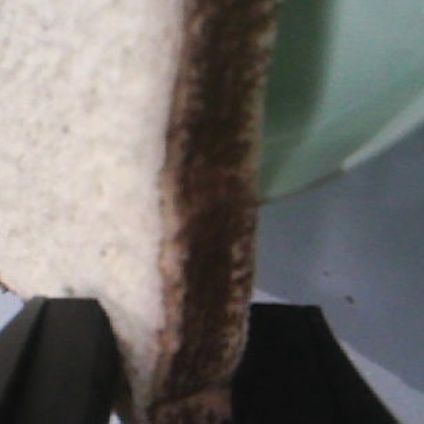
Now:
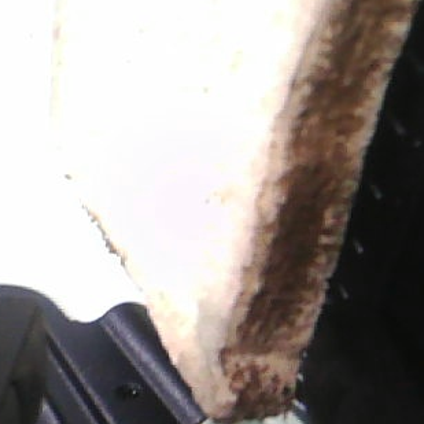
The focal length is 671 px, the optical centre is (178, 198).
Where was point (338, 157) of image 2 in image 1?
moved
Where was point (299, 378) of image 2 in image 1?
on the gripper
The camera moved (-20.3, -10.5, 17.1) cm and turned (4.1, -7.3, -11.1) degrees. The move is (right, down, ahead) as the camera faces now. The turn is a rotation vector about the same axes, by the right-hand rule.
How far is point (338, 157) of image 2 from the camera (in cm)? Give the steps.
Same point in image 1: it moved, so can't triangulate
Depth ≈ 9.6 cm
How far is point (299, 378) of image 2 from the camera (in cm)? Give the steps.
Same point in image 1: it moves with the camera, so can't triangulate
Depth ≈ 10.7 cm
